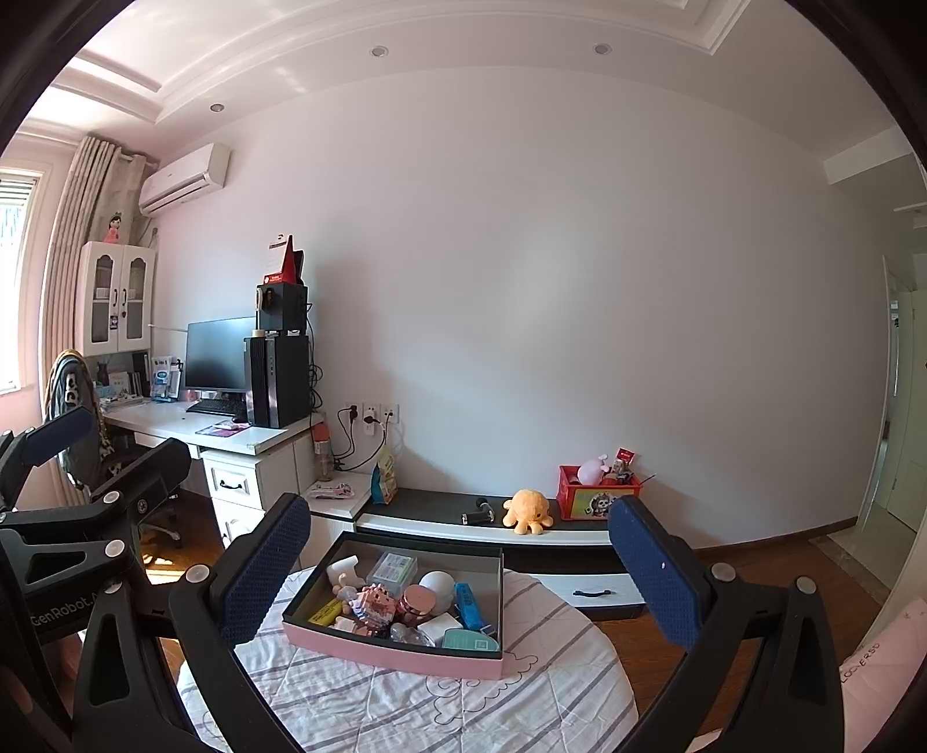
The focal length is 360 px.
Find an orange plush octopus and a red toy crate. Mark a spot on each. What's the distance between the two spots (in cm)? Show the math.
Orange plush octopus: pixel (526, 510), depth ~ 124.9 cm
Red toy crate: pixel (597, 496), depth ~ 128.7 cm
Difference across the image ~ 29.7 cm
Depth difference = 128.7 - 124.9 = 3.8 cm
Straight-line distance = sqrt(difference across the image**2 + depth difference**2) = sqrt(29.7**2 + 3.8**2) = 29.9 cm
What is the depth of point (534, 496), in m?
1.26
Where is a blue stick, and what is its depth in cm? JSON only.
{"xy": [468, 606], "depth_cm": 43.2}
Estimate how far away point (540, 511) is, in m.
1.25
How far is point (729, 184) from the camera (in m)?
1.19
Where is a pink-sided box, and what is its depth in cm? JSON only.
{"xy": [371, 649], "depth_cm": 33.7}
